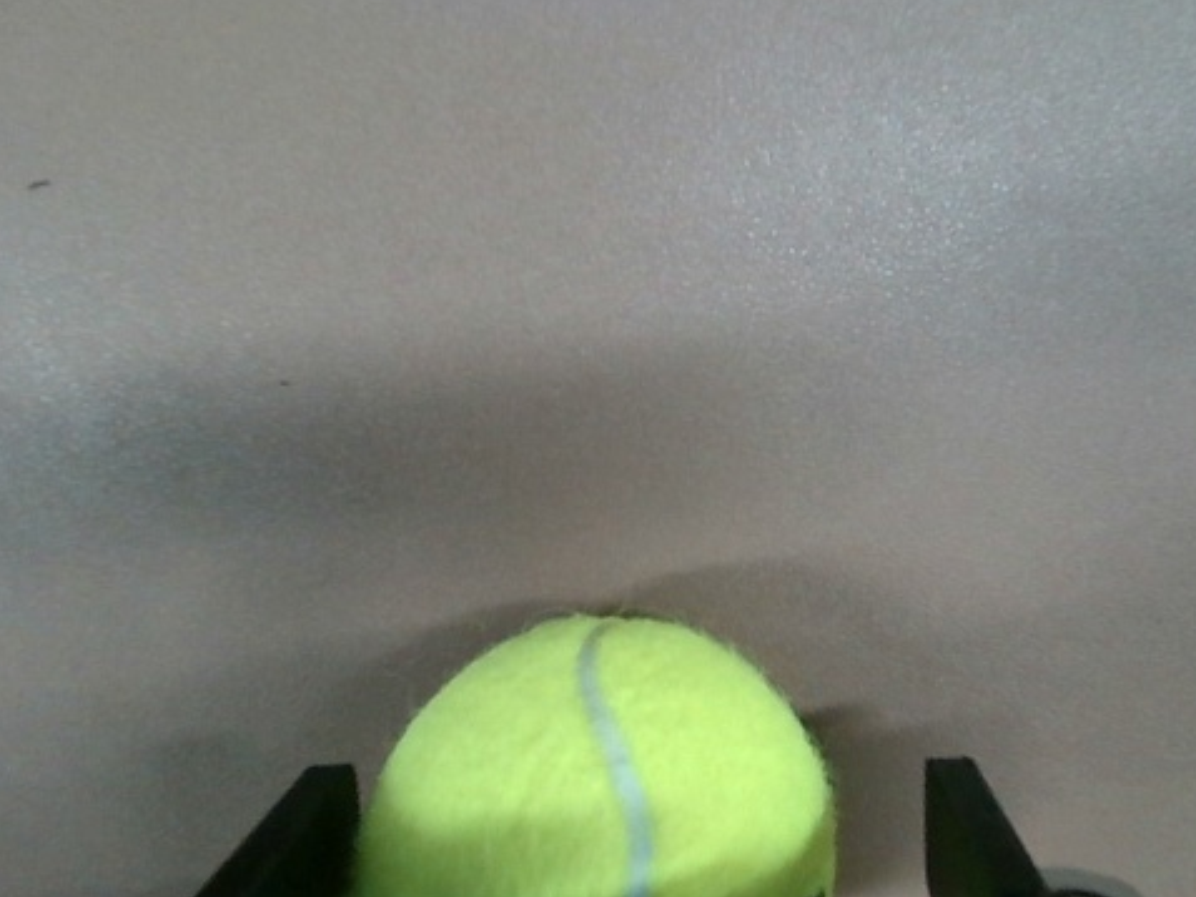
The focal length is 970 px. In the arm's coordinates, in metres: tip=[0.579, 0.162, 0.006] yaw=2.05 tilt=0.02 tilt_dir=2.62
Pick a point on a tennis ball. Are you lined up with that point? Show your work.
Tennis ball: at (598, 840)
Going straight down, the gripper lands at: (644, 782)
Offset right in the picture ≈ -0.004 m
Offset up in the picture ≈ 0.013 m, ignoring height (the point only appears below the landing spot because of the viewpoint)
Picture right, in the arm's axes = (cos(yaw), sin(yaw)) = (cos(2.05), sin(2.05)) = (-0.461, 0.887)
Picture up, in the arm's axes = (-sin(yaw), cos(yaw)) = (-0.887, -0.461)
Move = offset right × picture right + offset up × picture up = -0.004 × (-0.461, 0.887) + 0.013 × (-0.887, -0.461) = (-0.010, -0.010) m
Target = tip + move = (0.579, 0.162) + (-0.010, -0.010) = (0.569, 0.152) m
Distance to move = √((-0.010)² + (-0.010)²) = 0.014 m
Lined up (within 0.02 m)? 0.014 < 0.02, so yes
